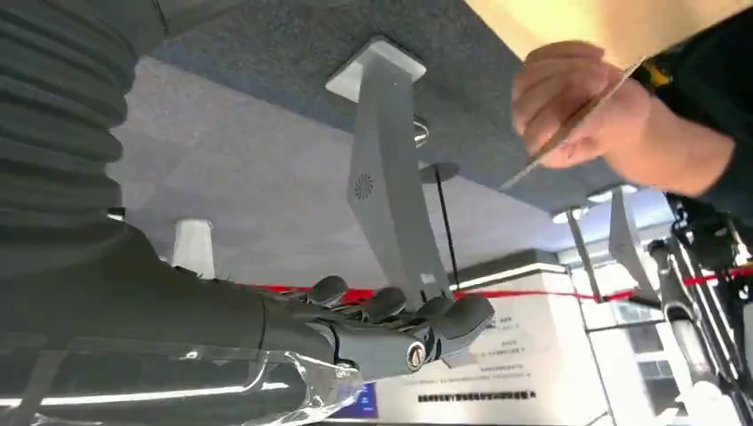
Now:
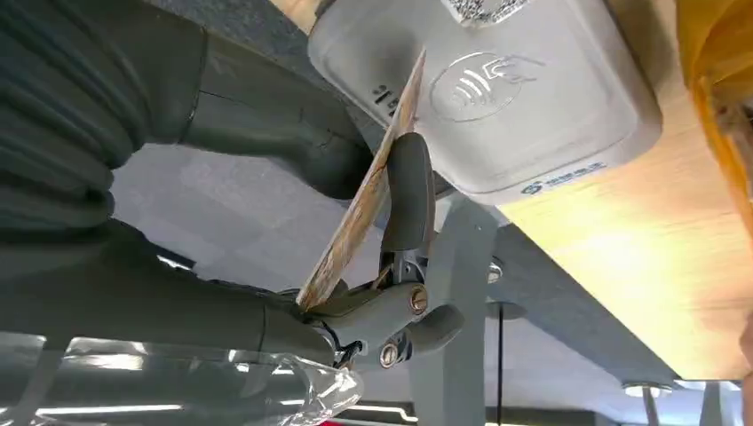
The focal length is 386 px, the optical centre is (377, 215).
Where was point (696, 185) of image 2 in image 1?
out of view
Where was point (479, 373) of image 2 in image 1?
[423, 209]
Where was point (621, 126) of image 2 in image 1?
out of view
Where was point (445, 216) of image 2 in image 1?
[360, 81]
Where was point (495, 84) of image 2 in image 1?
out of view
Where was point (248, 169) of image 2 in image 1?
[142, 79]
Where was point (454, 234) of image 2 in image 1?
[372, 97]
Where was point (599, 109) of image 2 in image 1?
out of view
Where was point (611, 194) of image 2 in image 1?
out of view
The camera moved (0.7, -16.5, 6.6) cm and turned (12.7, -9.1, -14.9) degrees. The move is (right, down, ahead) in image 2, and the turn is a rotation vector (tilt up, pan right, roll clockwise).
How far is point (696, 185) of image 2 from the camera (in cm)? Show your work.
Match in image 1: out of view, so can't triangulate
Estimated depth ≈ 20.6 cm
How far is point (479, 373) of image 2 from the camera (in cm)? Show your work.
Match in image 1: (423, 209)
Lens distortion: small
Corrected for the turn = (423, 209) rotated by (-12.7, 9.1, 14.9) degrees = (477, 317)
Shift in y = 317 − 373 = -56 px
Pixels from centre = 317 − 215 = 102 px
Depth = (focal length × move down − pixels from centre × move ahead) ÷ shift = (386 × (-16.5) − 102 × 6.6) ÷ (-56) = (-6369 − 673.2) ÷ (-56) = -7042.2 ÷ (-56) = 125.8 cm
